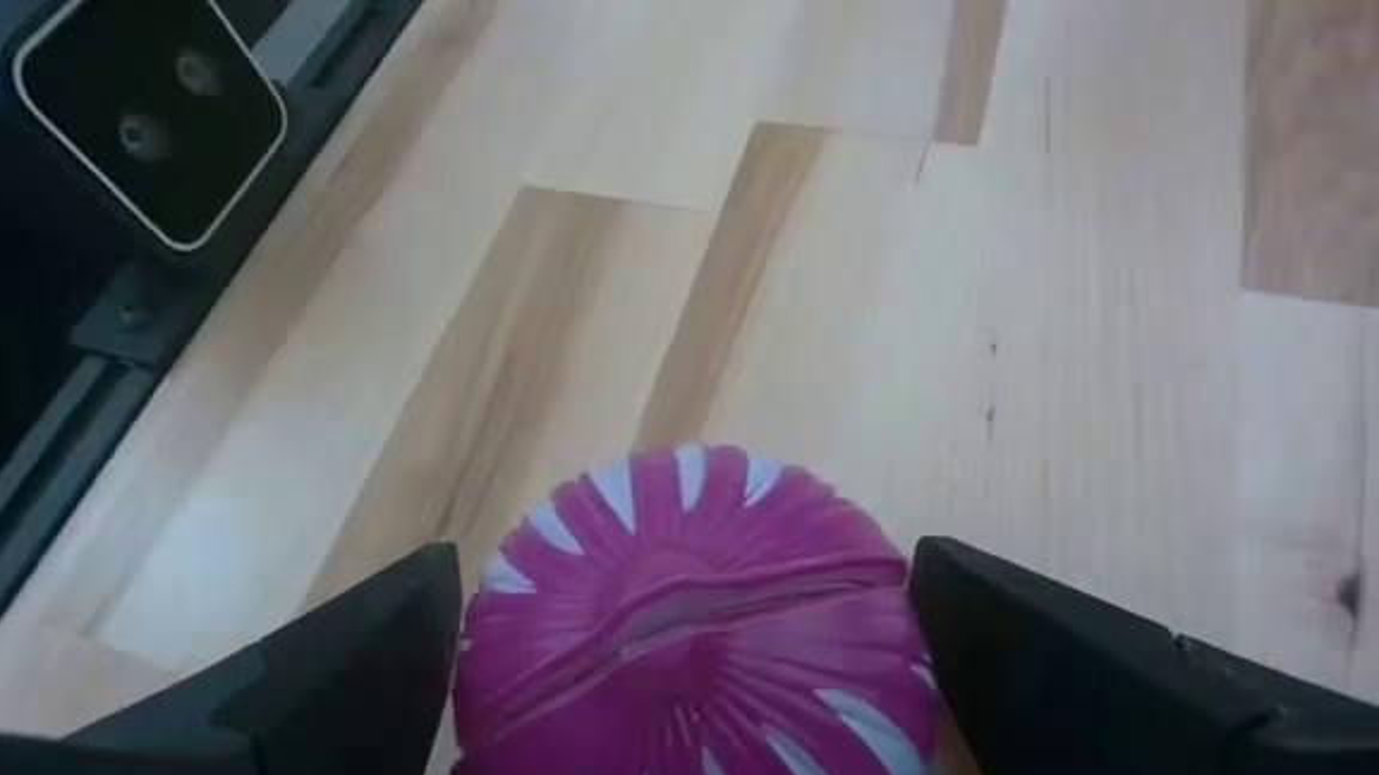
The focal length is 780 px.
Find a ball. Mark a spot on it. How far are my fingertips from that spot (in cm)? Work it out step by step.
Where the fingertips would meet: pixel (691, 570), depth ≈ 10.9 cm
Ball: pixel (695, 694), depth ≈ 8.5 cm
Ahead = object depth - fingertip depth = 8.5 - 10.9 = -2.4 cm
Right of the fingertips ≈ -0.2 cm
Down from the fingertips ≈ 1.0 cm
Straight-line distance = sqrt(ahead^2 + right^2 + down^2) = sqrt((-2.4)^2 + (-0.2)^2 + 1.0^2) = 2.6 cm
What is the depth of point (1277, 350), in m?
0.119
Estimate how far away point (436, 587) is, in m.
0.094
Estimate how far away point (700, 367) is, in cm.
13.6
